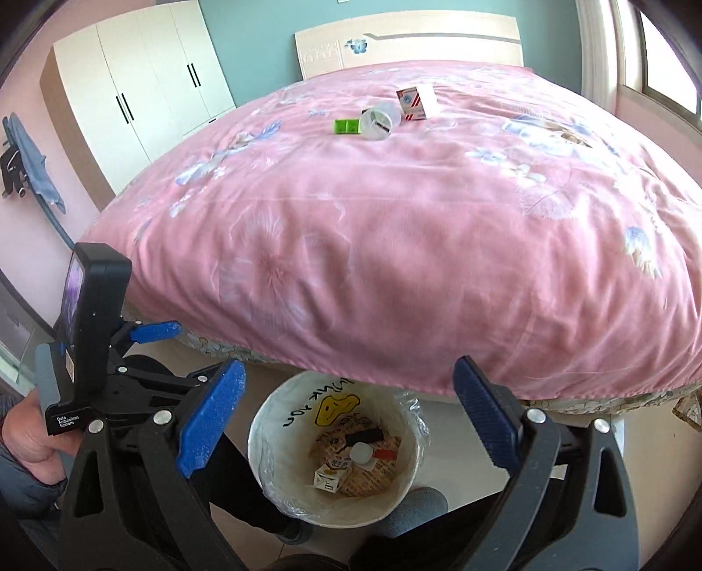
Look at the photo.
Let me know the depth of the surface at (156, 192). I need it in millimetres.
Estimated at 445 millimeters.

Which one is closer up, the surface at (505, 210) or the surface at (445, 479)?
That would be the surface at (505, 210).

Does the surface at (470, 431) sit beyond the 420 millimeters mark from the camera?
yes

